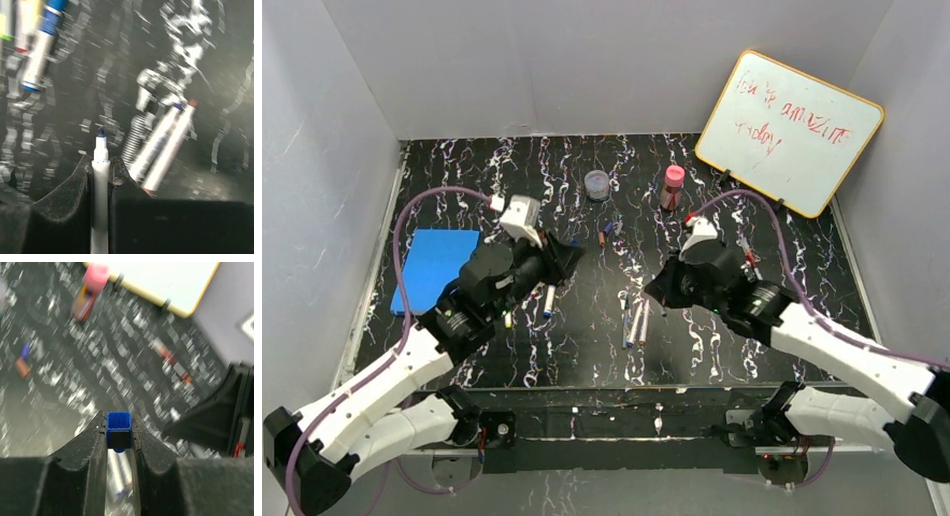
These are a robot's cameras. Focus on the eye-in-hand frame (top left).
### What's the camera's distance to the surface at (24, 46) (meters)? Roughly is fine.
0.36

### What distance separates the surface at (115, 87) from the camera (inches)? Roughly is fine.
12

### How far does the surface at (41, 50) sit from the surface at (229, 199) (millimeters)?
289

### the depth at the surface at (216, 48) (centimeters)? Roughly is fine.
26

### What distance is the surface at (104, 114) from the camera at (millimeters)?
315

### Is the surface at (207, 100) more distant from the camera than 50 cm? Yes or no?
no

